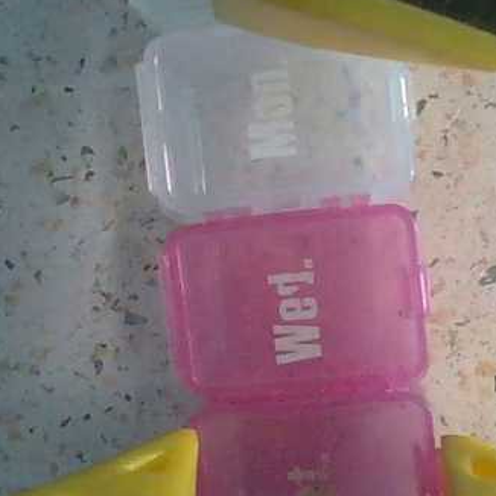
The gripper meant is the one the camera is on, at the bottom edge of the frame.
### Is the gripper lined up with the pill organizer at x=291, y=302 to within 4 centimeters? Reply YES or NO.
YES

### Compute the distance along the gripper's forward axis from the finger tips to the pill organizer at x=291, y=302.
Roughly 0.4 inches.

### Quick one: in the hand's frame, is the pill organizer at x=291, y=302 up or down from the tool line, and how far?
1.0 inches up.

